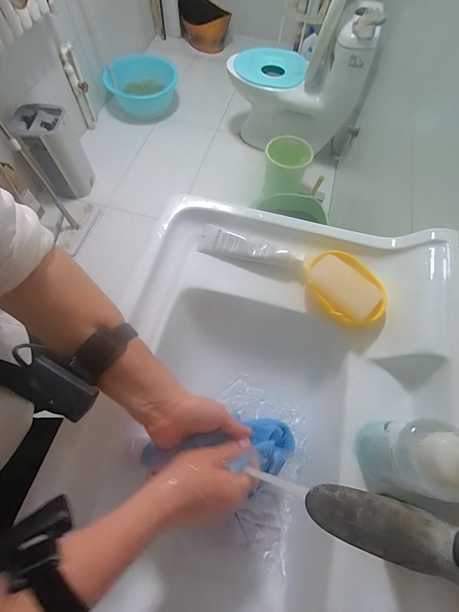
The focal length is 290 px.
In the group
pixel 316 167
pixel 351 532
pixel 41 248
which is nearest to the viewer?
pixel 351 532

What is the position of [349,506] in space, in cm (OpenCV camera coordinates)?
(9.9, 16.4, 24.6)

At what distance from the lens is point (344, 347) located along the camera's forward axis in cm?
45.2

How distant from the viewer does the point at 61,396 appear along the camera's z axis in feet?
0.96

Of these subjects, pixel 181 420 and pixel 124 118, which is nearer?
pixel 181 420

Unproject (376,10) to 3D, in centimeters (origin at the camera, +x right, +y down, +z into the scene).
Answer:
(52.5, -105.6, 103.7)

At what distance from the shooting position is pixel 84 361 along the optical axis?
301 mm

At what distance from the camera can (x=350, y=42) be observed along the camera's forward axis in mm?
1100

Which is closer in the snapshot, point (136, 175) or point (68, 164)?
point (68, 164)

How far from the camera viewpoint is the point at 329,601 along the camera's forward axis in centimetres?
36.6

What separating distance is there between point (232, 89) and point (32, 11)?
3.362 feet

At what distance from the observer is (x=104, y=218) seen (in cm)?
161.4

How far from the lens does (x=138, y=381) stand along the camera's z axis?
0.32 meters

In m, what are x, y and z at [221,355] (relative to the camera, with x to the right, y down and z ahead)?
(-0.014, 0.086, 0.520)

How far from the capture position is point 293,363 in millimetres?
497

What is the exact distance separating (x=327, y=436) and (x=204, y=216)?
423 mm

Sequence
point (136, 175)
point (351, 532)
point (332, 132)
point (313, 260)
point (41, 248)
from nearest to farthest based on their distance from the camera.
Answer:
point (351, 532) < point (41, 248) < point (313, 260) < point (332, 132) < point (136, 175)

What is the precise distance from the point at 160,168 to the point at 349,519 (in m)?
2.56

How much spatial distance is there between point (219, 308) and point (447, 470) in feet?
1.12

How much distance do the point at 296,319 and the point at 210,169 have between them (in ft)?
6.64

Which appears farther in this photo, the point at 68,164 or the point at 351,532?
the point at 68,164

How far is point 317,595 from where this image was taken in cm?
37.7

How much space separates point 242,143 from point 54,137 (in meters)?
1.04
